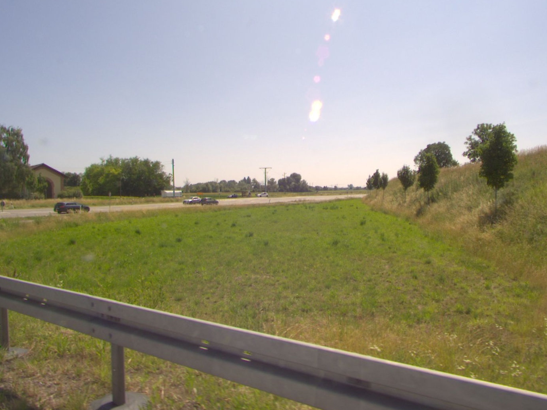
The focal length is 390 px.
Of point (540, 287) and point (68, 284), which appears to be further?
point (68, 284)

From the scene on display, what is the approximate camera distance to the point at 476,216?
86.7 ft

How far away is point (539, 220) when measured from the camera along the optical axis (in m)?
19.1

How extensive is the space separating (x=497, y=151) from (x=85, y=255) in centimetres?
2555

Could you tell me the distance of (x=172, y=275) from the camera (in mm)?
16470

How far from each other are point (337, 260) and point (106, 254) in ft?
42.1

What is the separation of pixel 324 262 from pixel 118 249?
1284cm

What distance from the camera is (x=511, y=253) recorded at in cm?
1739

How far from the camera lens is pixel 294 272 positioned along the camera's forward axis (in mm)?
17063

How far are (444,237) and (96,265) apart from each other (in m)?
20.5

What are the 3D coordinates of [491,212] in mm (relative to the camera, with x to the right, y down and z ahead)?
(13640, 453, 24012)

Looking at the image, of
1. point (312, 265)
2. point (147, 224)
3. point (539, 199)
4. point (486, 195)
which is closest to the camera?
point (312, 265)

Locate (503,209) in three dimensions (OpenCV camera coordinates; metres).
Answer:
(13.93, 0.27, 23.20)

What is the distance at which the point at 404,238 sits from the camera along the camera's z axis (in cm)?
2708

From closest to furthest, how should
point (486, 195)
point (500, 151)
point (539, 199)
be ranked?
1. point (539, 199)
2. point (500, 151)
3. point (486, 195)

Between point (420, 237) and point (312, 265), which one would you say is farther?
point (420, 237)

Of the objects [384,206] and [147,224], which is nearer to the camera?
[147,224]

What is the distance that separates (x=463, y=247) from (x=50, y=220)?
35.3 meters

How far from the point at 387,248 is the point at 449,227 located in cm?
570

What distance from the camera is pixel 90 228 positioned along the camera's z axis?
36.7 m

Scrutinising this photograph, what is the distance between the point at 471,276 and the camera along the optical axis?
1619 centimetres

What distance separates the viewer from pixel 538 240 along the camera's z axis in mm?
17162

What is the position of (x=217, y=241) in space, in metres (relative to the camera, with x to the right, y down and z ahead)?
(-3.84, 2.40, 27.10)
